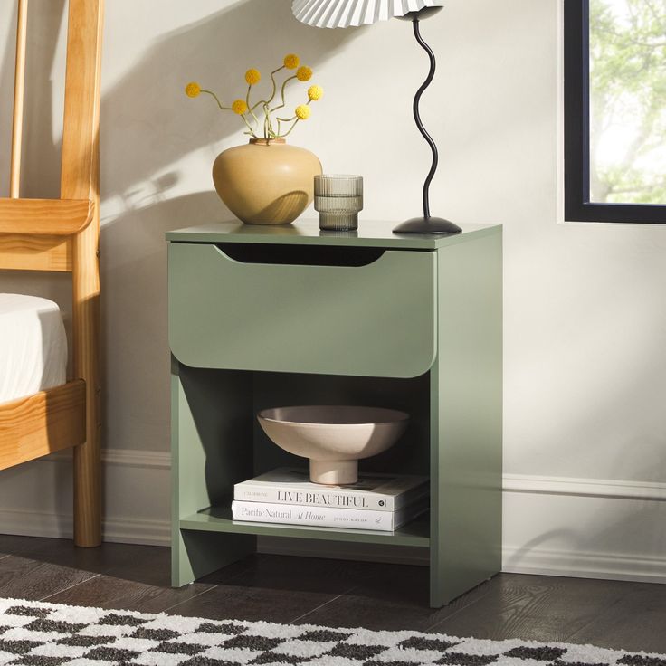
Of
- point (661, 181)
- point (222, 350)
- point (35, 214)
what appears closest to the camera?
point (222, 350)

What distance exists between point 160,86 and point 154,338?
58 cm

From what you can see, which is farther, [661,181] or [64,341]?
[661,181]

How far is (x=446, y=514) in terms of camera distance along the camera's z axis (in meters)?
3.96

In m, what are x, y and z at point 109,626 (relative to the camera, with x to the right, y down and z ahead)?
(-0.39, 0.52, 3.75)

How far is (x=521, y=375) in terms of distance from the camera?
4478 millimetres

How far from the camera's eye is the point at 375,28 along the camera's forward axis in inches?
179

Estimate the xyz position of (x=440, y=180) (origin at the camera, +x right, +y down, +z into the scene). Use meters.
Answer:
(0.23, -0.32, 4.52)

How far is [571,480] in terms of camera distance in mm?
4454

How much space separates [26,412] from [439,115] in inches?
41.9

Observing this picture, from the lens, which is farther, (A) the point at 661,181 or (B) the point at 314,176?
(A) the point at 661,181

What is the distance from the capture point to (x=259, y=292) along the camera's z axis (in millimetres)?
3949

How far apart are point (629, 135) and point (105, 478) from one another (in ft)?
8.13

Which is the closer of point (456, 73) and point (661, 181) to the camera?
point (456, 73)

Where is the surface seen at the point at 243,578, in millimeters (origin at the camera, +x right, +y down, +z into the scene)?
(-183, 505, 4391)

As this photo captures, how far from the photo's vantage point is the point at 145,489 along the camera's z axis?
499 centimetres

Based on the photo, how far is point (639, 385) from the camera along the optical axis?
171 inches

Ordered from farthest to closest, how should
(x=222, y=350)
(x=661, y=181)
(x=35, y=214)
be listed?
1. (x=661, y=181)
2. (x=35, y=214)
3. (x=222, y=350)

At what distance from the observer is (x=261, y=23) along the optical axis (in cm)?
468

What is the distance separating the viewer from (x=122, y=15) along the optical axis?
487 cm

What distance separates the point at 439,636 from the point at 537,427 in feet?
2.99

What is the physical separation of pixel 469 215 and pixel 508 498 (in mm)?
603

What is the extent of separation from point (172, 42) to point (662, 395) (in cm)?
138
